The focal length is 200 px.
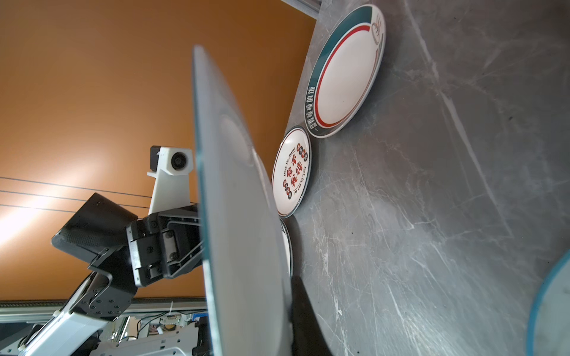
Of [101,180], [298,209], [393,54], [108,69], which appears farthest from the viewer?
[101,180]

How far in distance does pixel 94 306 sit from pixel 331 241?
33.7 cm

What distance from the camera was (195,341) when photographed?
407 mm

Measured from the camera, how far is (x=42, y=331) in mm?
288

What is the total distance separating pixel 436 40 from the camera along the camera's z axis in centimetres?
21.6

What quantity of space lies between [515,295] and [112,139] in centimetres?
73.6

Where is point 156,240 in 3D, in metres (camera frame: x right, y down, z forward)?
(-0.130, 0.068, 0.213)

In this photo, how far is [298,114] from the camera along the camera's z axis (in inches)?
20.45

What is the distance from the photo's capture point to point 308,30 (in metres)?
0.57

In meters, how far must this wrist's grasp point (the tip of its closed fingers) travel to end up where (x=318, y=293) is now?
0.27

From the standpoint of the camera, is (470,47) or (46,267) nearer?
(470,47)

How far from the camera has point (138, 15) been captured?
464mm

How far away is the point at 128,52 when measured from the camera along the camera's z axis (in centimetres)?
48.1

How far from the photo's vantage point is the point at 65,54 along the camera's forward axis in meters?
0.45

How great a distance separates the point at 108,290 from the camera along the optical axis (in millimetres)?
260

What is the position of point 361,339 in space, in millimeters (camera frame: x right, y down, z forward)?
(98, 183, 234)

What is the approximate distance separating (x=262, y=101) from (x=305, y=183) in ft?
1.05

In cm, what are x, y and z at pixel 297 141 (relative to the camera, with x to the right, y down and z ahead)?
(4.4, -6.9, 47.7)

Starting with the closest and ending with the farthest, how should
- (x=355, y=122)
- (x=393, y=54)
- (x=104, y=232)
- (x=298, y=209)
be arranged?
(x=104, y=232) < (x=393, y=54) < (x=355, y=122) < (x=298, y=209)

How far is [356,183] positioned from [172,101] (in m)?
0.51

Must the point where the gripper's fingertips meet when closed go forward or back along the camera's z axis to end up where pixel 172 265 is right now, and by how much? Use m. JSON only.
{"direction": "forward", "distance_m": 0.115}

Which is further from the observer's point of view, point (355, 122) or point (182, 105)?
point (182, 105)

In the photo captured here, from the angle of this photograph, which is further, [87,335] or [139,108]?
[139,108]

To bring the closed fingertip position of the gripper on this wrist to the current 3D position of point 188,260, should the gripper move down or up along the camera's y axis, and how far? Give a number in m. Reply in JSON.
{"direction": "down", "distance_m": 0.035}

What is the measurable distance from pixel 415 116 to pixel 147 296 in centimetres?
91.9

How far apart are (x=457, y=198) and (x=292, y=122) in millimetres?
421

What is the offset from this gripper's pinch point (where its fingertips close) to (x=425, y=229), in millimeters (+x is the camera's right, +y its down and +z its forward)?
(143, 1, 99)
